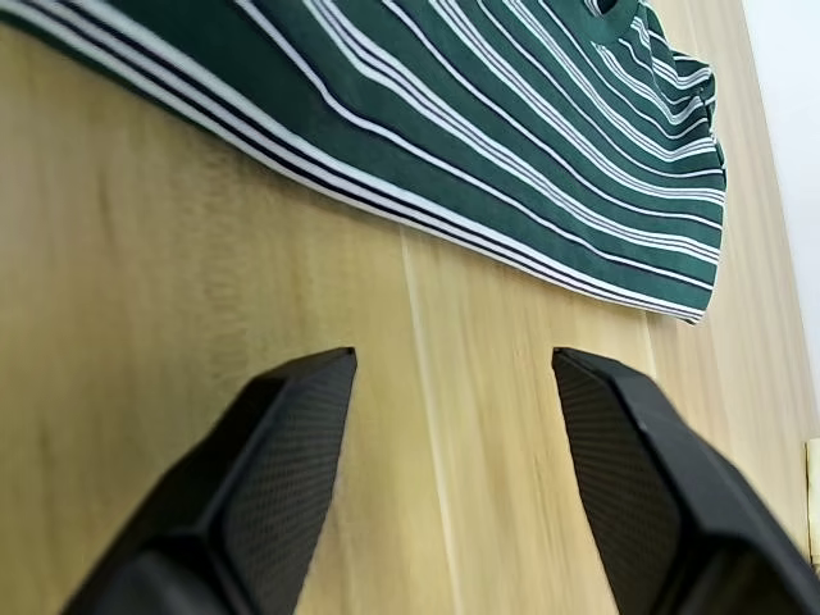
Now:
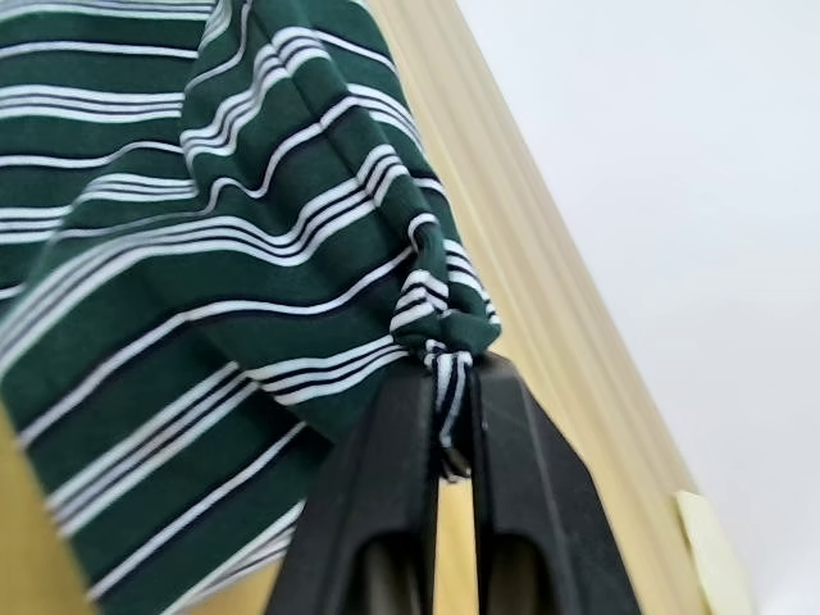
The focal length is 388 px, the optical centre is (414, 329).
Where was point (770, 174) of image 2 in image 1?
out of view
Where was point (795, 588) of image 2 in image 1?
out of view
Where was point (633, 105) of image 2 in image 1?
out of view
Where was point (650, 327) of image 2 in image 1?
out of view
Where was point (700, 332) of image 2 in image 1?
out of view
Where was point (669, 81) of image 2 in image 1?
out of view
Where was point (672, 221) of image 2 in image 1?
out of view
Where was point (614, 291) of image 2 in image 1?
out of view
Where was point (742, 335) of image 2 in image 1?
out of view
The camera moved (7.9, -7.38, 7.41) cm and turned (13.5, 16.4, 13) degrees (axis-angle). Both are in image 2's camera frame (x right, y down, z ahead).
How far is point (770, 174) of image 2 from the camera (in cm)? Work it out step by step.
Same point in image 1: out of view, so can't triangulate
Depth by eye ≈ 50.3 cm
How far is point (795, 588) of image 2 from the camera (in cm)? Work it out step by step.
Same point in image 1: out of view, so can't triangulate
Depth by eye ≈ 53.7 cm
